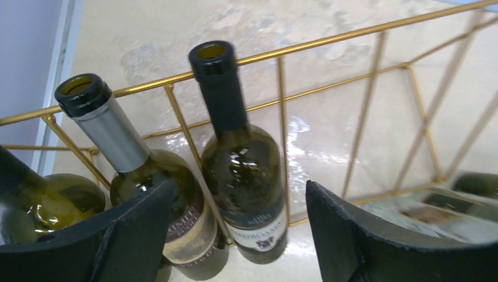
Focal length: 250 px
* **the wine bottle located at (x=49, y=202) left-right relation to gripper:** Left.
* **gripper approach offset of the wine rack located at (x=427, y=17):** 12.0 cm.
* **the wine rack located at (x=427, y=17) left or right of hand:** Right.
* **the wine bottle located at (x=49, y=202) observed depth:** 19.4 cm.
